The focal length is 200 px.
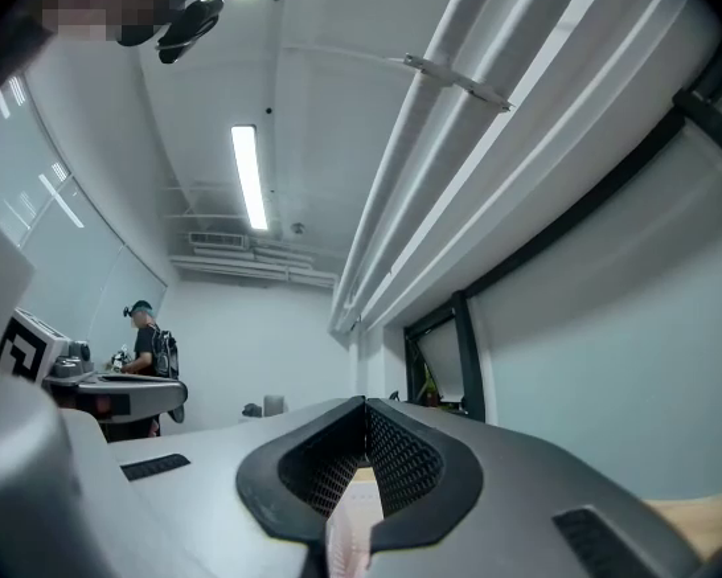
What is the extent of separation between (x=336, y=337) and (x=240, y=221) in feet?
7.773

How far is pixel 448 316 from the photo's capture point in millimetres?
1486

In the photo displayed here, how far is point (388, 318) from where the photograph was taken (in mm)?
2082

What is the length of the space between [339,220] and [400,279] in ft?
4.908

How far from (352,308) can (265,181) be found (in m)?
1.936

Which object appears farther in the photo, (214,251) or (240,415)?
(214,251)

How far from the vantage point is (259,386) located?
2.442 m

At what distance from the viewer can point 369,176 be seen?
83.75 inches

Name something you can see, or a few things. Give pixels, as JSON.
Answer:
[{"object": "backpack", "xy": [167, 356]}]

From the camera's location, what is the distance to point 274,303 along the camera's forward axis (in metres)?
3.061

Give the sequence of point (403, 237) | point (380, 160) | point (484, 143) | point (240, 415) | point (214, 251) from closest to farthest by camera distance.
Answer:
point (484, 143) → point (403, 237) → point (380, 160) → point (240, 415) → point (214, 251)

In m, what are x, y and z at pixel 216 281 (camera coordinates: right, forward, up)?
(-2.446, 2.959, 0.156)

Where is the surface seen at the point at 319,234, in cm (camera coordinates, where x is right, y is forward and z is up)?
(-64.2, 299.5, 83.8)

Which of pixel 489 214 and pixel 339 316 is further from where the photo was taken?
pixel 339 316

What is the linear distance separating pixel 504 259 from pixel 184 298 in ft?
13.433

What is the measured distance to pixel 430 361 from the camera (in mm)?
1945

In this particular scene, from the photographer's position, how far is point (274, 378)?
254.9 cm

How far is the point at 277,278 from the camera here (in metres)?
3.010
